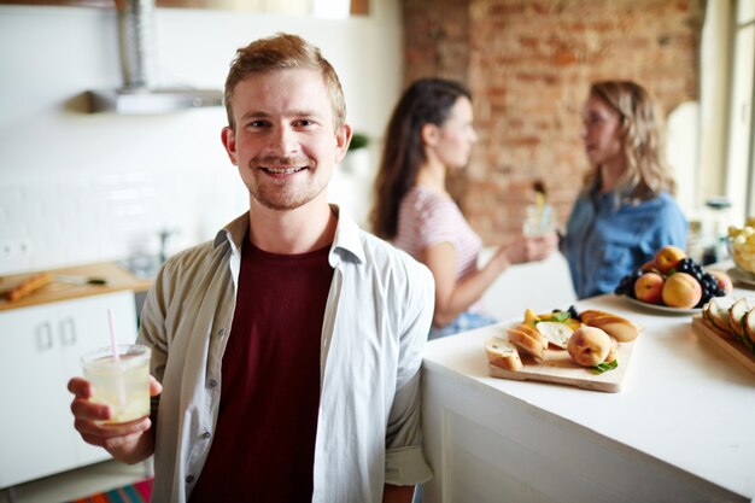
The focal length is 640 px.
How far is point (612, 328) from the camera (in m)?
1.324
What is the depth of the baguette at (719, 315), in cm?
138.7
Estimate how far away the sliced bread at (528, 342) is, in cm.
122.2
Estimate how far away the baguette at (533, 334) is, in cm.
125.9
